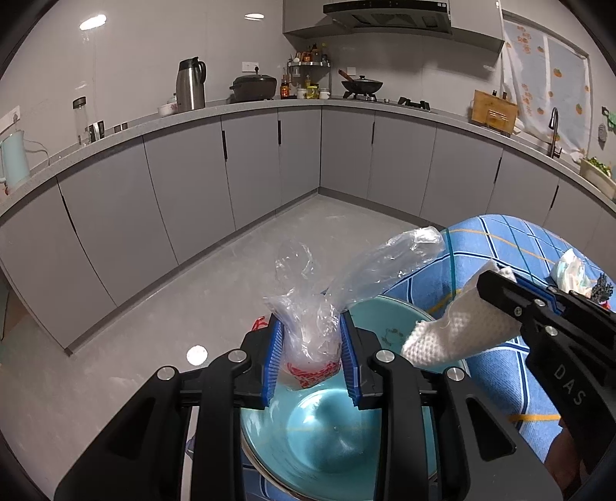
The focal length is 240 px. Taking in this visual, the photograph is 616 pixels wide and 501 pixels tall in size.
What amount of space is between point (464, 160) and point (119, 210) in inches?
68.60

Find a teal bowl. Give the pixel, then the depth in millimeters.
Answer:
[327, 439], 290 millimeters

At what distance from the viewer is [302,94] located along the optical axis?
158.1 centimetres

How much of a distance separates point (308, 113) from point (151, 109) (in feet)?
3.414

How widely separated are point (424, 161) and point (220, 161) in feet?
3.834

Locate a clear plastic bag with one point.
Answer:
(316, 323)

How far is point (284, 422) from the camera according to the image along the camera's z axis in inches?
11.74

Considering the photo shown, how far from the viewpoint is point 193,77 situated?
2.369ft

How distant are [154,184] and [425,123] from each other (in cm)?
145.1

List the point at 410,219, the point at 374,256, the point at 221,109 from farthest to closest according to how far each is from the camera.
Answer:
the point at 410,219 > the point at 221,109 > the point at 374,256

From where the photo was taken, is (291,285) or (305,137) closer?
(291,285)

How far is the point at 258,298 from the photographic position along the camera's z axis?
1038mm

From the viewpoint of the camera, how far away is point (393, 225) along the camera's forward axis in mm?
1546

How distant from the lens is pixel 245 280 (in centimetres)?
112.0

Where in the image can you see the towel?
(457, 335)

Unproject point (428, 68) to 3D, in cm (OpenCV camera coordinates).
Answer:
(94.1, -145.5, 126.3)

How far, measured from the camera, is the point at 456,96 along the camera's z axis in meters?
1.263

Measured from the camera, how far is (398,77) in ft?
4.768

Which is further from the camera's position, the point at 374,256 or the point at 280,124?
the point at 280,124

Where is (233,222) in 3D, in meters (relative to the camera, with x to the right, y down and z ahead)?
(-0.421, -0.175, 1.291)
